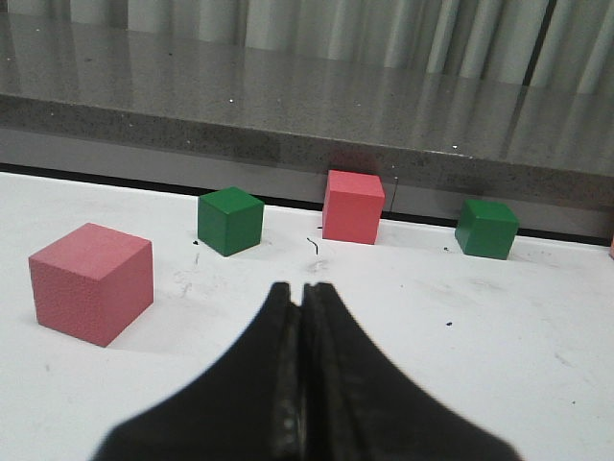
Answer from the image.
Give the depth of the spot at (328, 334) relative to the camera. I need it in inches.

about 3.5 inches

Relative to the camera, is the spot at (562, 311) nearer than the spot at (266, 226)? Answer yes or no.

yes

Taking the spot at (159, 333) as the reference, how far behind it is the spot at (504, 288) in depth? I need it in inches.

about 4.8 inches

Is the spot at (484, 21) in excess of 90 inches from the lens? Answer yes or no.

no

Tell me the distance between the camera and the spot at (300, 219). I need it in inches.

about 22.0 inches

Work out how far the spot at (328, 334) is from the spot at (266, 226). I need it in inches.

about 17.6 inches

